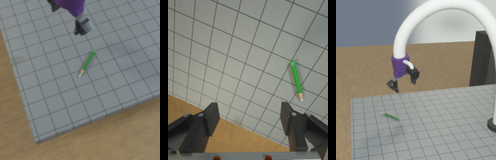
The camera sees point (280, 16) at a depth of 184 mm.
Seen from the camera, point (309, 25) lies at a depth of 175 mm.
The pencil seen at (296, 78) has a depth from the camera of 208 mm.
